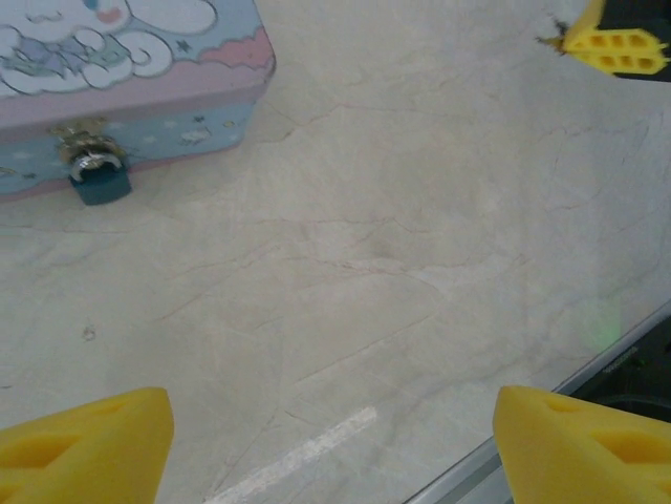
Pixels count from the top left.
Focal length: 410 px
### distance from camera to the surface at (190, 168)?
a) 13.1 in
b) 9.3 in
b) 9.3 in

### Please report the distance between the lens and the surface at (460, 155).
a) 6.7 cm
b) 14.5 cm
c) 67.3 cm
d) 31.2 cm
d) 31.2 cm

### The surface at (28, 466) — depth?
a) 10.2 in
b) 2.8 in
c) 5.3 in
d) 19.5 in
b) 2.8 in

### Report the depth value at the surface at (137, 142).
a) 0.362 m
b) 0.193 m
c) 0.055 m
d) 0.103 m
b) 0.193 m

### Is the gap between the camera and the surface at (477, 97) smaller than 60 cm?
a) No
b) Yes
b) Yes

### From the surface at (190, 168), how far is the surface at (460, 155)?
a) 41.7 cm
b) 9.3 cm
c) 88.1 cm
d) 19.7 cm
d) 19.7 cm

